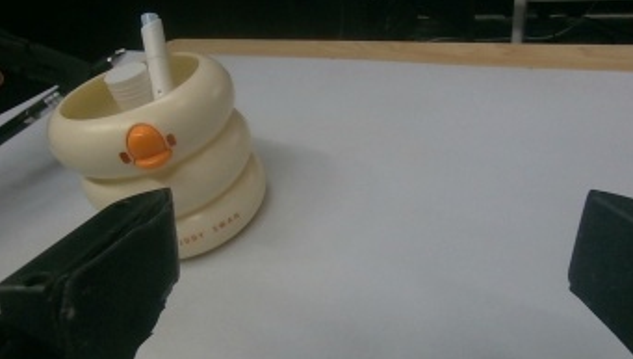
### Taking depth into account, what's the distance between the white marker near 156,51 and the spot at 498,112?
About 240 mm.

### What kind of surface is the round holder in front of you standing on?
It is standing on a plain white tabletop with a wooden strip along its far edge.

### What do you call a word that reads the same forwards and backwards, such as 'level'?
A word that reads the same in both directions is called a palindrome.

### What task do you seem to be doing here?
Perhaps handling a pen in a desk holder

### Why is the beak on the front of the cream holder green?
The beak isn't green; it is orange.

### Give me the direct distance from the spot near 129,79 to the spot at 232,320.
About 149 mm.

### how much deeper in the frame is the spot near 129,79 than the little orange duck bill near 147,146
About 43 mm.

